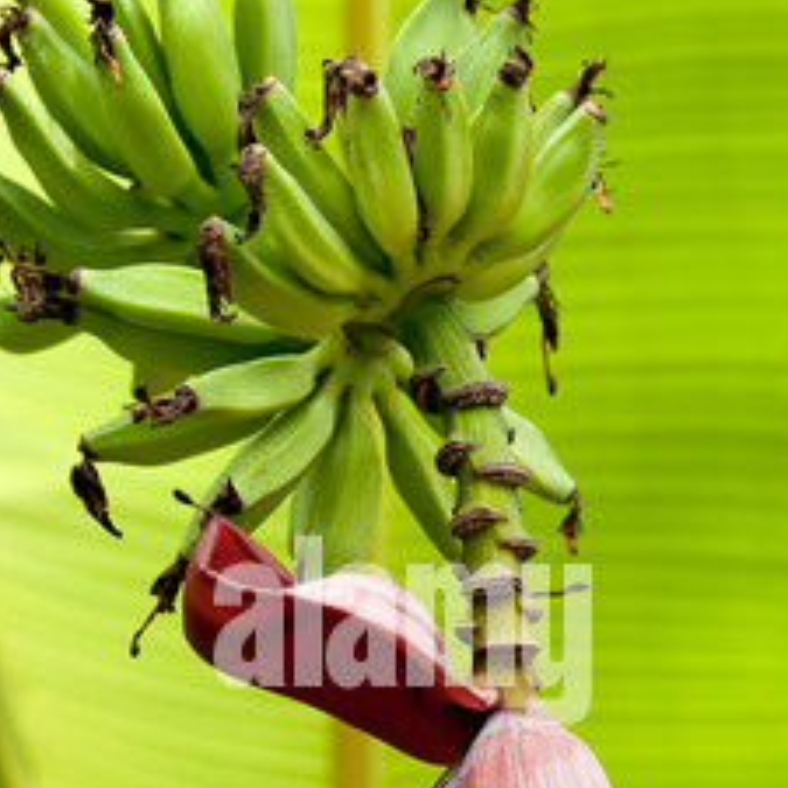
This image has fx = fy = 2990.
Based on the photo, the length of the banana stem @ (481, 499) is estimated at 0.16 metres.
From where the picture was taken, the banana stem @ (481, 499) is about 1.17 metres away.
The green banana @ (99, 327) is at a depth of 1.27 metres.
